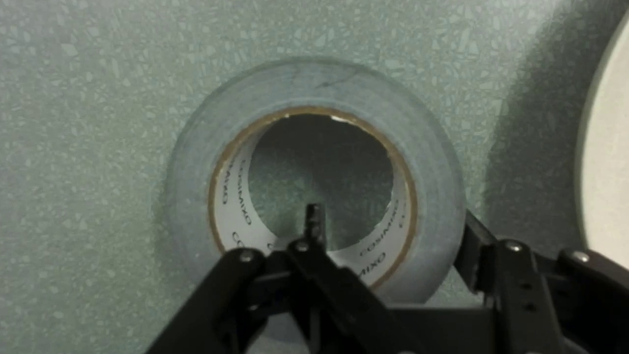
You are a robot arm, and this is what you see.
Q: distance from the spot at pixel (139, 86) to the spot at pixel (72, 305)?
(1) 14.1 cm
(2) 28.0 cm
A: 1
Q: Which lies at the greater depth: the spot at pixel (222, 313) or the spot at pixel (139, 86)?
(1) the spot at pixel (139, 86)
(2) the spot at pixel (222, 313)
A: 1
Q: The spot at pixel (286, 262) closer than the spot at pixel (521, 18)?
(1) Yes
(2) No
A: 1
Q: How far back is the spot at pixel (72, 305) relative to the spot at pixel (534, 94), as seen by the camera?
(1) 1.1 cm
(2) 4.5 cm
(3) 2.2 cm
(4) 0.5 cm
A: 2
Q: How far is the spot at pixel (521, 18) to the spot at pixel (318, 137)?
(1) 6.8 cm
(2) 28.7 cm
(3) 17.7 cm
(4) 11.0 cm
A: 4
